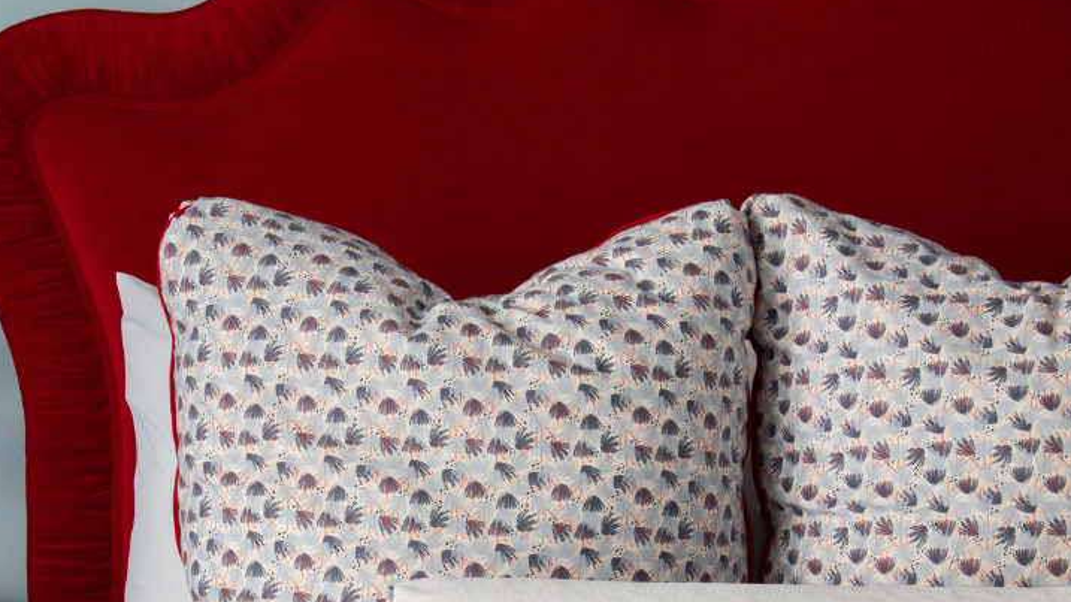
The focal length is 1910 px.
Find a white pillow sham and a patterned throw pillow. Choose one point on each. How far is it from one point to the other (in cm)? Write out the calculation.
White pillow sham: pixel (148, 510), depth ≈ 201.0 cm
Patterned throw pillow: pixel (432, 445), depth ≈ 169.5 cm
Offset across the image ≈ 30.6 cm
Depth offset = 201.0 - 169.5 = 31.5 cm
Distance = √(offset across the image² + depth offset²) = √(30.6² + 31.5²) = 43.9 cm
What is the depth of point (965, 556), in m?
1.716
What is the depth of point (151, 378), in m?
2.017
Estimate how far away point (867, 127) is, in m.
2.167
